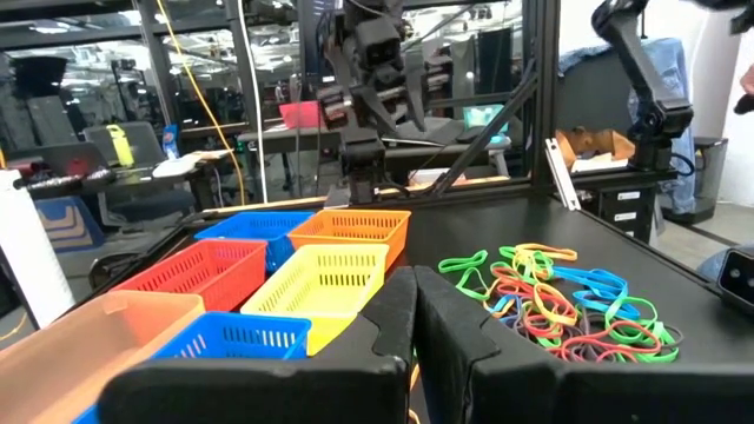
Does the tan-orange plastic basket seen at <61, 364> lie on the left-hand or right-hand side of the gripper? left
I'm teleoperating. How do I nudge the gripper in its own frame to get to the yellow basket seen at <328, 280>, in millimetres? 77 left / 186 down / 328 forward
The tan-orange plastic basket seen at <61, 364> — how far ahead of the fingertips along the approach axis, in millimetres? 180
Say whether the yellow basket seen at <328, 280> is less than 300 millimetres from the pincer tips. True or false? false
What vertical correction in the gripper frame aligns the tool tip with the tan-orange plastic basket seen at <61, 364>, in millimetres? 190 down
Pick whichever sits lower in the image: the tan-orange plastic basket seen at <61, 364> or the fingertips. the tan-orange plastic basket seen at <61, 364>
